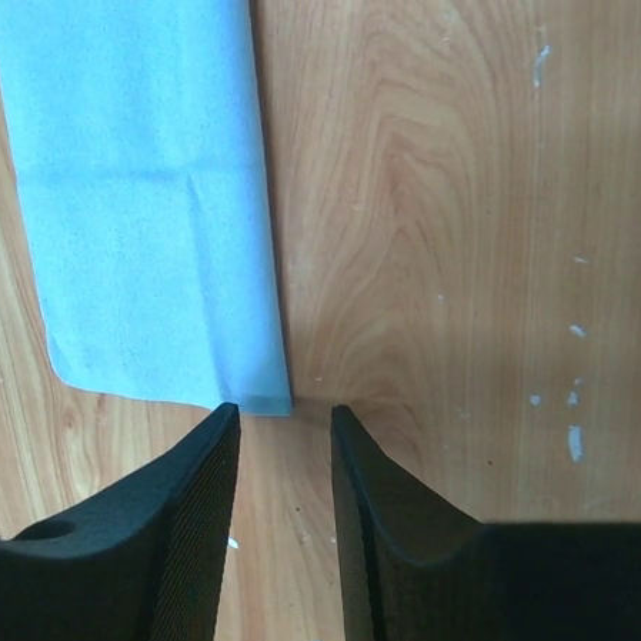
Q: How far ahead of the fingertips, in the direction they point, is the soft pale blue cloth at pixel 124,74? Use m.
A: 0.052 meters.
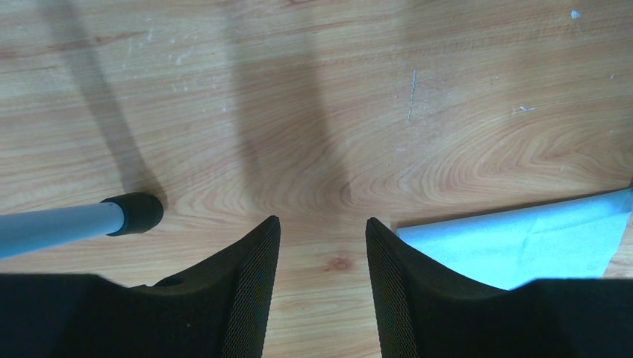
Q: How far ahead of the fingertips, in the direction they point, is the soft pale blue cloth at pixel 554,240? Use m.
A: 0.016 meters.
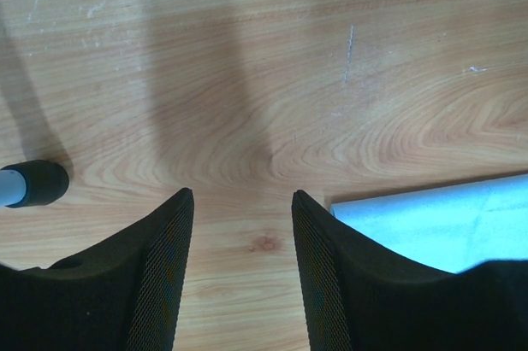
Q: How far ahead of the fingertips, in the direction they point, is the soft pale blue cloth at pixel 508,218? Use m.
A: 0.016 meters.
